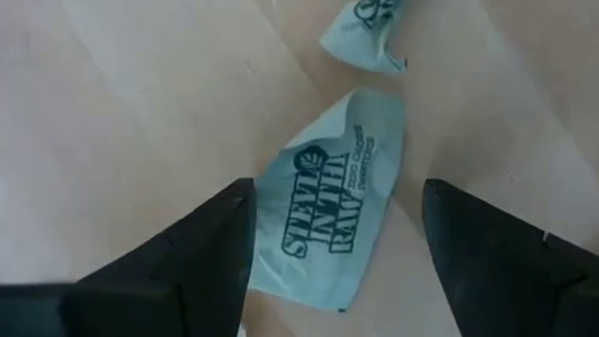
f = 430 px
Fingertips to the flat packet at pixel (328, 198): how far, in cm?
0.4

